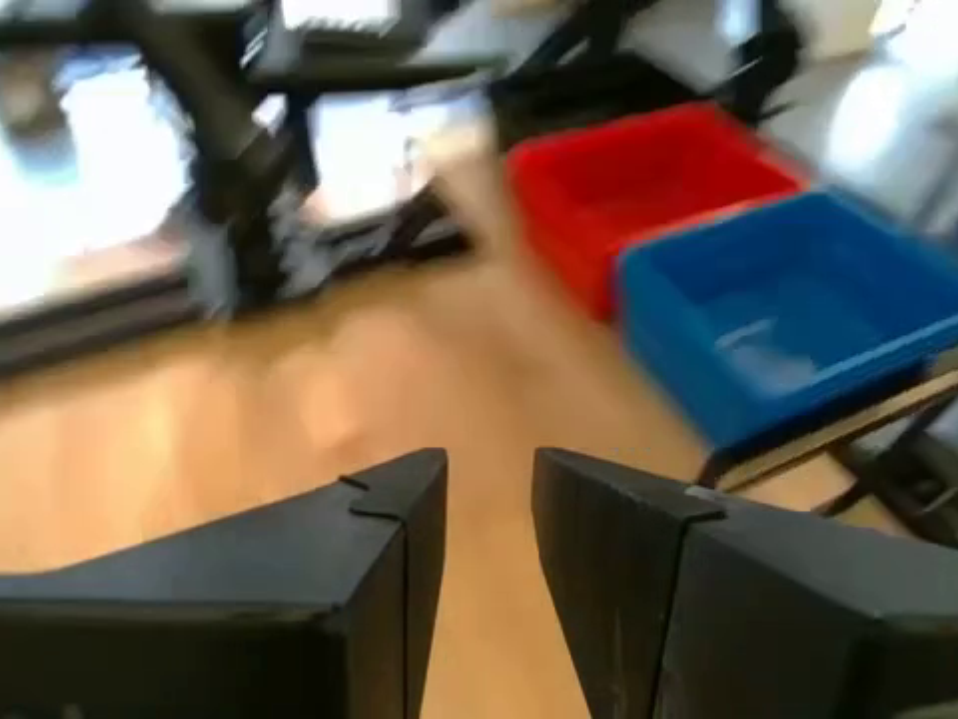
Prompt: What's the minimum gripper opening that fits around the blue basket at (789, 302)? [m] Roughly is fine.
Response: 0.17 m.

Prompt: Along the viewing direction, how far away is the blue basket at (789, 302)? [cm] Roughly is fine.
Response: 42 cm.

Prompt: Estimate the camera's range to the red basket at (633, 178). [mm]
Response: 516 mm.

